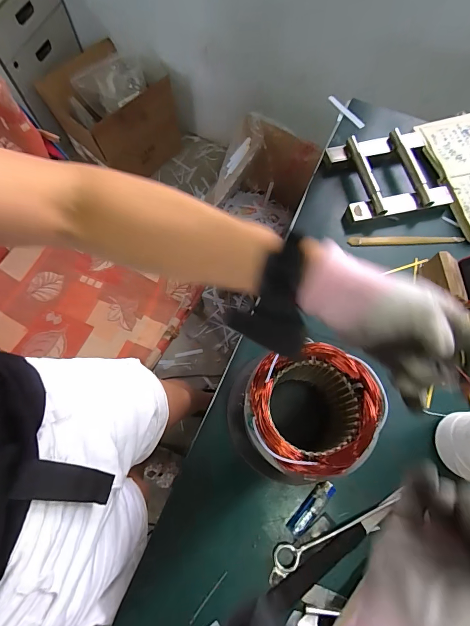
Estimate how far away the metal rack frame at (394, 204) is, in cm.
65.7
